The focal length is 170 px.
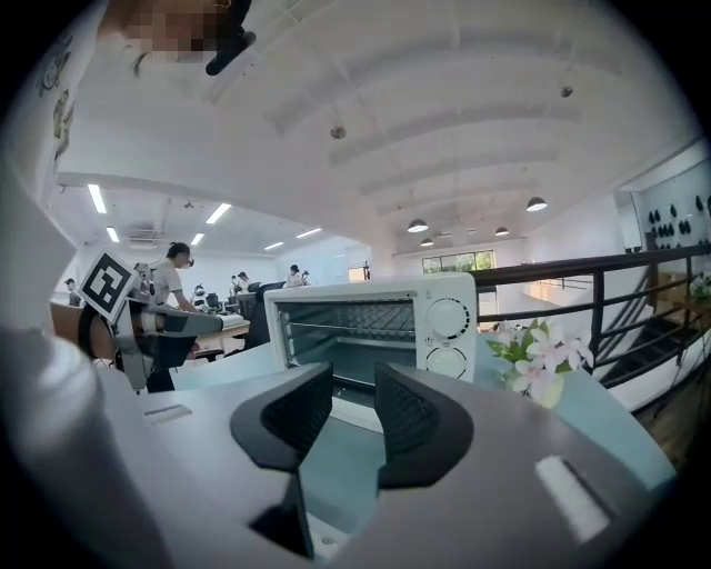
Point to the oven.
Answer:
(378, 323)

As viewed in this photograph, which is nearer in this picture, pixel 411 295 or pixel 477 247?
pixel 411 295

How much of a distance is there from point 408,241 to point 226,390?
20.897ft

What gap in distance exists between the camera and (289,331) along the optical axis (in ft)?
1.306

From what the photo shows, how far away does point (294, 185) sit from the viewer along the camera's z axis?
278.8 cm

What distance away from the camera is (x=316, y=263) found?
5.678m

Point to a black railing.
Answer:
(600,299)

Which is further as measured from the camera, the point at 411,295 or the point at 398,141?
the point at 398,141

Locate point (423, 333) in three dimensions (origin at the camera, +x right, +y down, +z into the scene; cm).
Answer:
(9.3, 7.2, 20.9)

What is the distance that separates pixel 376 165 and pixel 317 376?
13.591ft

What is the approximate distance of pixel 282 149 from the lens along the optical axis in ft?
7.907

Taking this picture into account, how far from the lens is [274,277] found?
561.6 centimetres

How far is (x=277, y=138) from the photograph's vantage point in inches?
88.95

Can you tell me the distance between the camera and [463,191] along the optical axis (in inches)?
152.76

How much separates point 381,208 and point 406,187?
1052 millimetres

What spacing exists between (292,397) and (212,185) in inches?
108.87

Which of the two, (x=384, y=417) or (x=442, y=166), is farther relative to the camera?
(x=442, y=166)

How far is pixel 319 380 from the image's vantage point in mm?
87

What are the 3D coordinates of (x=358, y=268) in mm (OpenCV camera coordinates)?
(143, -398, 5504)
